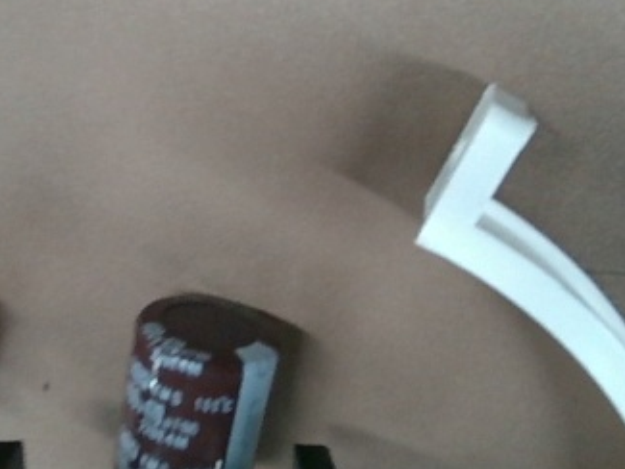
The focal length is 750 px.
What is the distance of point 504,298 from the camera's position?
151 millimetres

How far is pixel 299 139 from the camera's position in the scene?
0.147 m

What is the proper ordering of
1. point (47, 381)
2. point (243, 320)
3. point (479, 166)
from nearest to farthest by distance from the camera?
point (479, 166) → point (243, 320) → point (47, 381)

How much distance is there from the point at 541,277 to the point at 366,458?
63 millimetres

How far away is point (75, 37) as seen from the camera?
0.148 metres

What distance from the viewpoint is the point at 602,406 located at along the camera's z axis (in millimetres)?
154

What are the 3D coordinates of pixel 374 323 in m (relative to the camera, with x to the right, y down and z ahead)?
(0.012, 0.018, 0.156)

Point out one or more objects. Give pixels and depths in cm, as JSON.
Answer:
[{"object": "electrolytic capacitor", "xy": [195, 421], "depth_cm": 13.6}]

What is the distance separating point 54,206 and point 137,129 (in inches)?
1.07

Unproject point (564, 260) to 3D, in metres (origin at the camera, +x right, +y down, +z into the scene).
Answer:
(0.044, 0.005, 0.140)

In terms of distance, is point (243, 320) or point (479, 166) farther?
point (243, 320)

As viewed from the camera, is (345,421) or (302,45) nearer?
(302,45)

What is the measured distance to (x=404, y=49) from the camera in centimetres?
14.0

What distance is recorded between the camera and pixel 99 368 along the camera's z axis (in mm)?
170

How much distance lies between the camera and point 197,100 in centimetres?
14.8

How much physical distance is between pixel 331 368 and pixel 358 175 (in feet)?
0.138

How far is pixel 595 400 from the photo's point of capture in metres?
0.154

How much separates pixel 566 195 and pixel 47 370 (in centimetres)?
12.0
